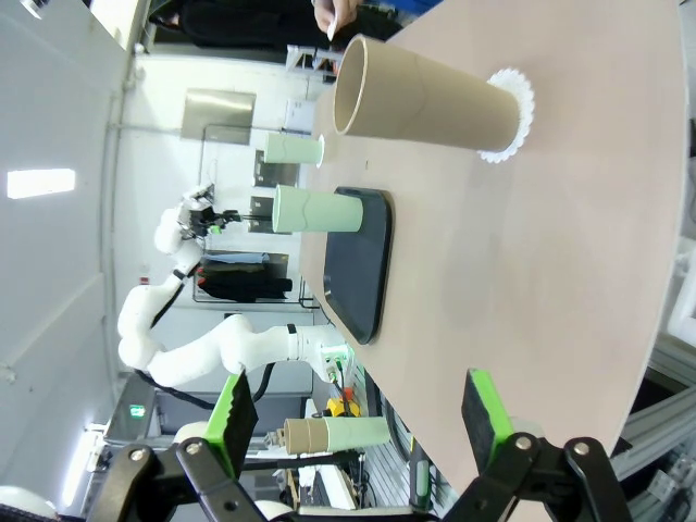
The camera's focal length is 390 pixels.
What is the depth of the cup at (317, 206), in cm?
69.2
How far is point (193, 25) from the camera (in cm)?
195.2
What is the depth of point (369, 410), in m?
1.01
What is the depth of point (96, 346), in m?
3.53
